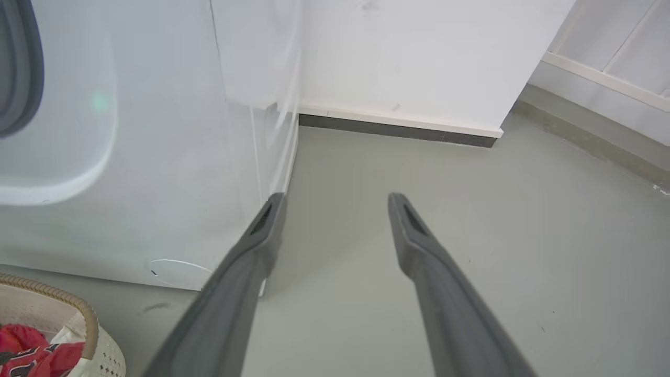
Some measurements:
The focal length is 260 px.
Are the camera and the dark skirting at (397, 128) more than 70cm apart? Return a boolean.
True
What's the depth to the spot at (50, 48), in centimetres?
17.8cm from the camera.
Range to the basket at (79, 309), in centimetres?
It's 29.0cm away.
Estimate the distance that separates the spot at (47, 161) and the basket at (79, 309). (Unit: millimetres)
They're about 176mm apart.
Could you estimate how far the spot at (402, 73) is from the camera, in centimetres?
Maybe 74.8cm.
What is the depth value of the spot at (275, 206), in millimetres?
Looks like 99mm.
